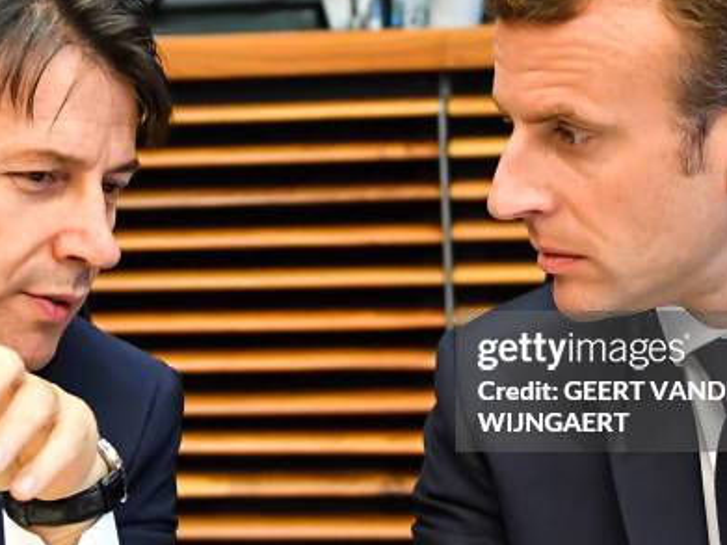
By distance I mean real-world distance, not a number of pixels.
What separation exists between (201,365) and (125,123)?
871 millimetres

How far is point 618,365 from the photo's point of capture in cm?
140

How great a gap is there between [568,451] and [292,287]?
3.14 feet

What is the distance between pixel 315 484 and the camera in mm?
2248

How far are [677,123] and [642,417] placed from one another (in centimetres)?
26

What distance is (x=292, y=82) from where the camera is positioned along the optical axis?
2268mm

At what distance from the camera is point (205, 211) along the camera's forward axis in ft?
7.52

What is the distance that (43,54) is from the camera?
1.41 metres

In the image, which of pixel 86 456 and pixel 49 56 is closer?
pixel 86 456

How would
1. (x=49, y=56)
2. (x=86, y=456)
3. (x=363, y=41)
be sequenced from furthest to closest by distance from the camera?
(x=363, y=41) → (x=49, y=56) → (x=86, y=456)

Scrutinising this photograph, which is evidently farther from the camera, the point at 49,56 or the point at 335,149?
the point at 335,149

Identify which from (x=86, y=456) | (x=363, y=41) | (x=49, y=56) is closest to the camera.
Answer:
(x=86, y=456)

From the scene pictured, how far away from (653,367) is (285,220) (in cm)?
99

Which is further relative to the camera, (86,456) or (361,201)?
(361,201)

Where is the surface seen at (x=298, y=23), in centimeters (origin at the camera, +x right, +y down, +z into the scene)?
(-12, -45, 273)

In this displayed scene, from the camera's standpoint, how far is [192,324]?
227cm

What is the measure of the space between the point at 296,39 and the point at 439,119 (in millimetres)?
246

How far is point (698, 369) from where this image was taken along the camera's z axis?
4.42 ft

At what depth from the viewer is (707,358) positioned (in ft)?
4.39

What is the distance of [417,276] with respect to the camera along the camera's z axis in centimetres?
223

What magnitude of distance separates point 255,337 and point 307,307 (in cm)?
9

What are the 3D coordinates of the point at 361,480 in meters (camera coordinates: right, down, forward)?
(0.00, 0.31, 2.25)

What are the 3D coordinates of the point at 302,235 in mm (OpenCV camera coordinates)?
(-92, -56, 2257)
